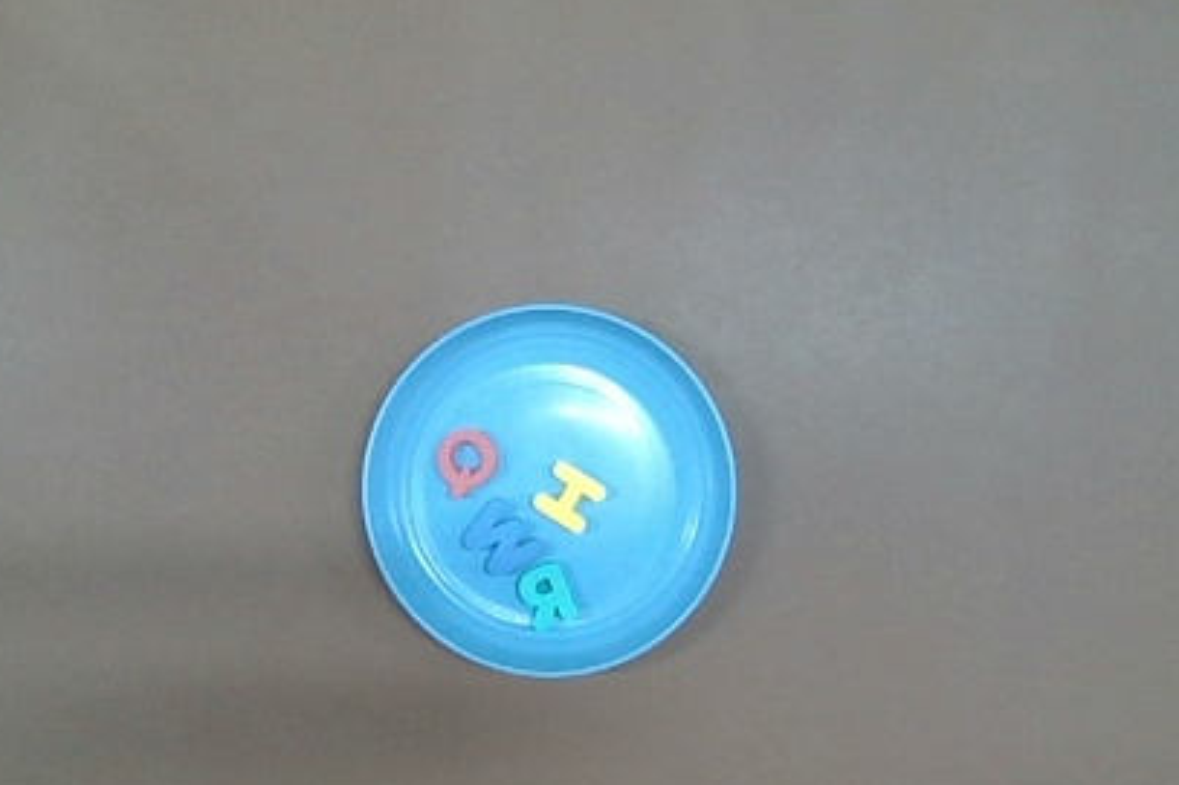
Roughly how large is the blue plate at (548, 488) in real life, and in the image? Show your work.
Physical size ~ 19.8 cm
Opposite edges: (548, 305), (548, 676)
Size in the image = 676 - 305 = 371 px
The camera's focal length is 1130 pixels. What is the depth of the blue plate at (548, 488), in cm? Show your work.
Distance from the camera = focal length * physical size / size in the image = 1130 * 19.8 / 371 = 60.3 cm
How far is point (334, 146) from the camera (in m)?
0.607
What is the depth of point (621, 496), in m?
0.611
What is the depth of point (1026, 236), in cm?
59.6
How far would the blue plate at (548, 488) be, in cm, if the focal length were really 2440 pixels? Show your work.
Distance from the camera = focal length * physical size / size in the image = 2440 * 19.8 / 371 = 130.2 cm
